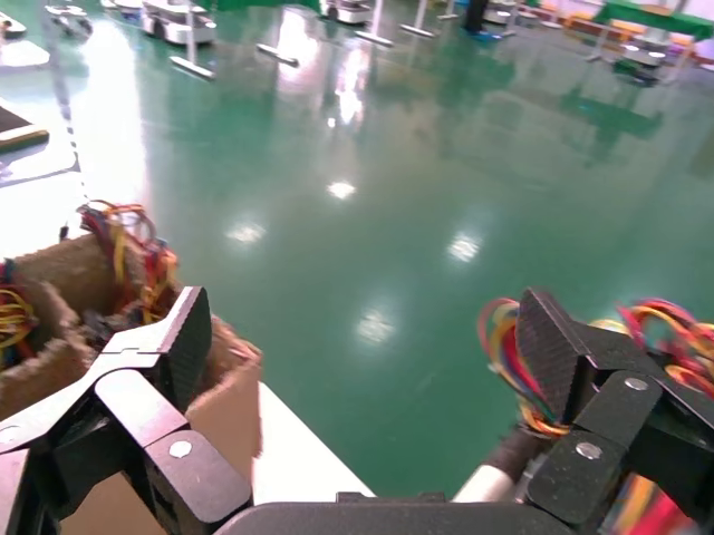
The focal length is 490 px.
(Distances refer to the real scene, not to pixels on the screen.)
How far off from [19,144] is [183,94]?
2.101m

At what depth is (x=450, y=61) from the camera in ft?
17.975

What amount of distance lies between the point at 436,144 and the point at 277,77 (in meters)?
1.598

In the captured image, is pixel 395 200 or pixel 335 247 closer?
pixel 335 247

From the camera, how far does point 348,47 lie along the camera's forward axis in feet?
17.544

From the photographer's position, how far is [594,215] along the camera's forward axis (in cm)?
307.1

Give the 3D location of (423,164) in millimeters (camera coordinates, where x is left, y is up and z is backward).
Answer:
(-436, 685, -3270)

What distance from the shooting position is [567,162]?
3.722 metres

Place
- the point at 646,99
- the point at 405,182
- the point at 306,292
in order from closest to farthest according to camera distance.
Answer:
the point at 306,292 < the point at 405,182 < the point at 646,99

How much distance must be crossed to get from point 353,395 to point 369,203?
133.2 centimetres

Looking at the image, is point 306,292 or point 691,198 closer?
point 306,292

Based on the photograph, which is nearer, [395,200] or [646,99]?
[395,200]

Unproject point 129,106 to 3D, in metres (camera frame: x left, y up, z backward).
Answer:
(1.556, 1.104, -3.250)

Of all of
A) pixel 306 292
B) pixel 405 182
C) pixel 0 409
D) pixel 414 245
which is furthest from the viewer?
pixel 405 182

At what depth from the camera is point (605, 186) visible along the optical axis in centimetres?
345.2

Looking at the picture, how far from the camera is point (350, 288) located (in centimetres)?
214.6

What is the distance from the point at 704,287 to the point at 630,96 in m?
3.669

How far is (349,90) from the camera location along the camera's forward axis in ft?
13.794

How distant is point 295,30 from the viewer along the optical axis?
5601 mm

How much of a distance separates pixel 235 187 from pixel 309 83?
1.970 m

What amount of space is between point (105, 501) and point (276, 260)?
6.261ft

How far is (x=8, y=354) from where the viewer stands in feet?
1.437

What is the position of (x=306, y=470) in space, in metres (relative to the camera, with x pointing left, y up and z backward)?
(0.063, -0.252, -0.596)
